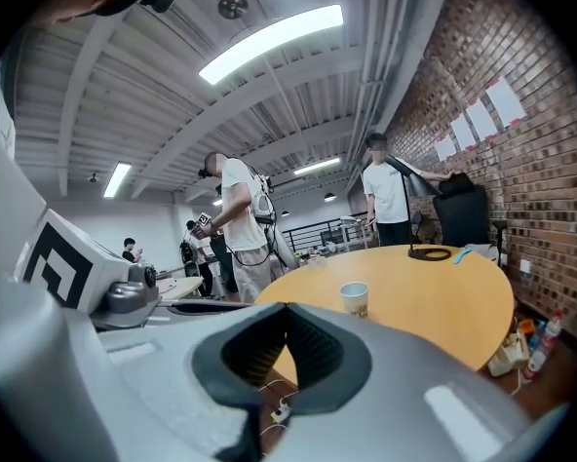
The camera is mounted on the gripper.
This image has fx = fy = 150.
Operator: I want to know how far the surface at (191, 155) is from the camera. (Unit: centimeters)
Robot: ~259.7 centimeters
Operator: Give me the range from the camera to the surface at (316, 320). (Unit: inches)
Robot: ~3.1 inches
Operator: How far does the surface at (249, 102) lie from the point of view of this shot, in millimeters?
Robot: ~1495 millimeters
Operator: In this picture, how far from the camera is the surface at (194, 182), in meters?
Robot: ~3.756 meters
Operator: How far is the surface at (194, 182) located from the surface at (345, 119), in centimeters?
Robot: ~423.7 centimeters
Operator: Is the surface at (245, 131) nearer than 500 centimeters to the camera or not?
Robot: Yep
